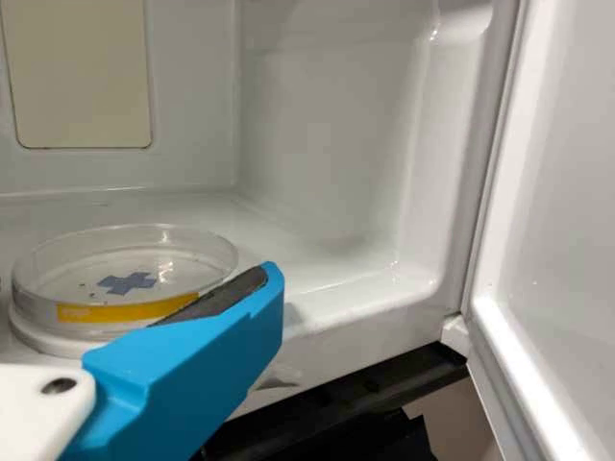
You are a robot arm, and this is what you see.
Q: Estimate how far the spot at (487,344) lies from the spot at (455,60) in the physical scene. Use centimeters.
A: The spot at (455,60) and the spot at (487,344) are 12.7 centimetres apart.
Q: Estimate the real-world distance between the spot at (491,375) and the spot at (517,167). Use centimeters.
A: From the spot at (491,375) to the spot at (517,167) it is 8.8 centimetres.
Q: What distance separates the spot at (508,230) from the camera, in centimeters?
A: The camera sees the spot at (508,230) at a depth of 19.2 centimetres.
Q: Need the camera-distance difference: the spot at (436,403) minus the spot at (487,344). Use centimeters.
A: The front-to-back separation from the spot at (487,344) back to the spot at (436,403) is 4.0 centimetres.
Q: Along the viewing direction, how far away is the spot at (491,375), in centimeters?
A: The spot at (491,375) sits 18.1 centimetres from the camera.
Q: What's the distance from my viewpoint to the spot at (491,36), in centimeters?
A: Looking through the camera, the spot at (491,36) is about 18.6 centimetres away.
